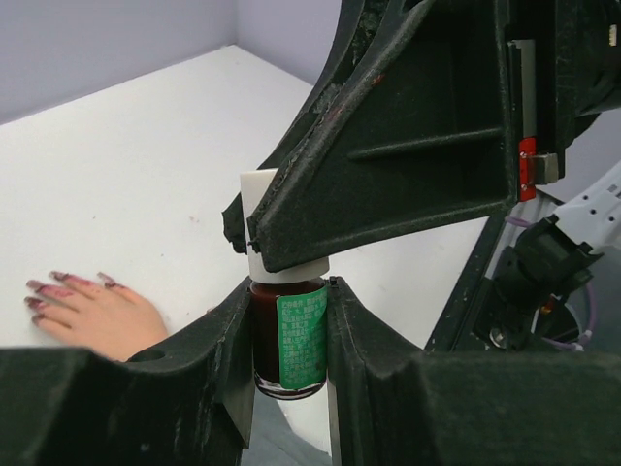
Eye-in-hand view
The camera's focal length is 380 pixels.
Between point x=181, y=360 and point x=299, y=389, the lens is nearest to point x=181, y=360.
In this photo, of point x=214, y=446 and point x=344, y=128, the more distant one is point x=344, y=128.
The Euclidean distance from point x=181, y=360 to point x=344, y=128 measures 0.072 meters.
